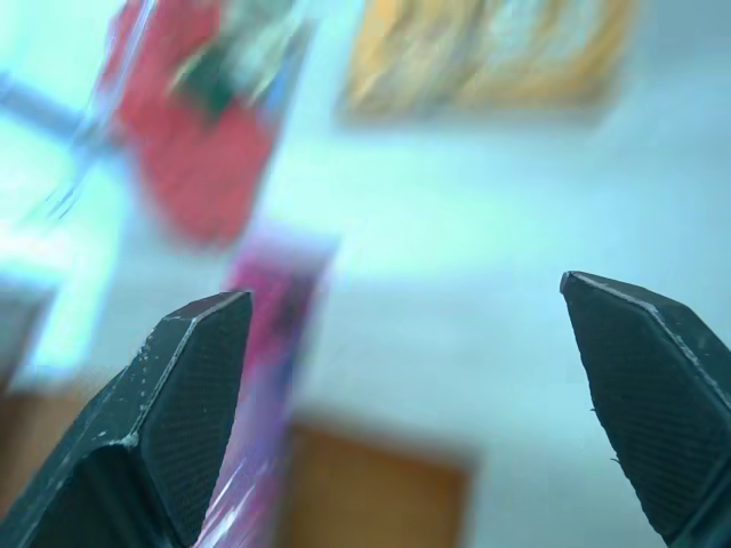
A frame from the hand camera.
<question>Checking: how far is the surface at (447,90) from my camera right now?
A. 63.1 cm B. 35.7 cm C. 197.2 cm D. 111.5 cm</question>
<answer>B</answer>
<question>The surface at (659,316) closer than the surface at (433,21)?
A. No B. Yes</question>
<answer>B</answer>
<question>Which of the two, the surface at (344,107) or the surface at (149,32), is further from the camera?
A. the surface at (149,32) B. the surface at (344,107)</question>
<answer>B</answer>
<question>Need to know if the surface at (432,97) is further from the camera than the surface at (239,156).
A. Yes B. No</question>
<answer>B</answer>
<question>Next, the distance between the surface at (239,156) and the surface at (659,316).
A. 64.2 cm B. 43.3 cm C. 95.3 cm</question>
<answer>B</answer>
